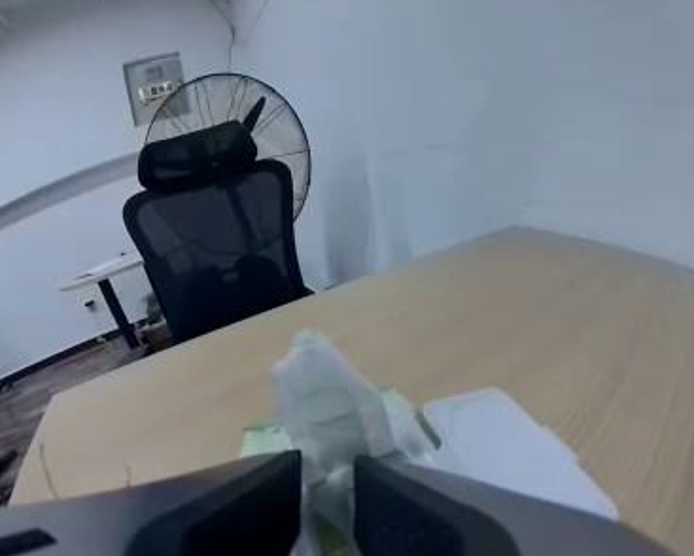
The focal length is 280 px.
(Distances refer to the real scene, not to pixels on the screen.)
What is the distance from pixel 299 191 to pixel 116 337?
236.4cm

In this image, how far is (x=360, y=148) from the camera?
1.185 metres

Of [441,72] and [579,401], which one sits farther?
[441,72]

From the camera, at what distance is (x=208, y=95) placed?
1015mm

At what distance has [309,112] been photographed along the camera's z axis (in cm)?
144.1

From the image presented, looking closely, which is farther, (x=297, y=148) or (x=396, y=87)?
(x=297, y=148)

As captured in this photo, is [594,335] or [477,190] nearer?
[594,335]

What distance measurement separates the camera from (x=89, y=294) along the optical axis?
1978 millimetres

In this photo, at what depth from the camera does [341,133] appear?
1.263 meters

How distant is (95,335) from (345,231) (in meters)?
2.460

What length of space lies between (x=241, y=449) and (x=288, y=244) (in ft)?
2.489

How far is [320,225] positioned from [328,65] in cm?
85.9

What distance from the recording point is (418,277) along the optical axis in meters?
0.449

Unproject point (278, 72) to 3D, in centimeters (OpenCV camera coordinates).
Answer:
(-40.1, -127.5, 158.0)

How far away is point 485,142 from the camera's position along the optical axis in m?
0.713

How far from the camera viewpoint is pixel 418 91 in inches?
32.92

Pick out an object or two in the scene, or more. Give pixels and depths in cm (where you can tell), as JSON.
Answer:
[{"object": "pack", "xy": [394, 417]}, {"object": "fan", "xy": [278, 133], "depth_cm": 107.7}, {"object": "crumpled white wet wipe", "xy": [316, 384]}]

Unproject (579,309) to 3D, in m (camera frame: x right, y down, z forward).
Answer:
(0.283, 0.029, 0.294)
